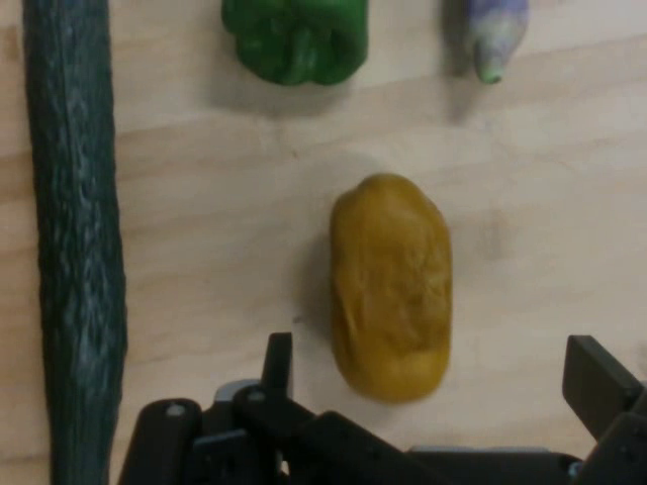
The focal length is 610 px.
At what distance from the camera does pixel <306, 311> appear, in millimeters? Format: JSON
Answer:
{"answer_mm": 282}
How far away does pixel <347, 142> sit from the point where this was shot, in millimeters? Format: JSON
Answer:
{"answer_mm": 295}
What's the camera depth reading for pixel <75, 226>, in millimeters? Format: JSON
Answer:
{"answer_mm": 263}
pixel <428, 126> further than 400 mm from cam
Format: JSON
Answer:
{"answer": false}
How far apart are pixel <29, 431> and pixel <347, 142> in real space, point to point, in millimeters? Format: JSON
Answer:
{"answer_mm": 197}
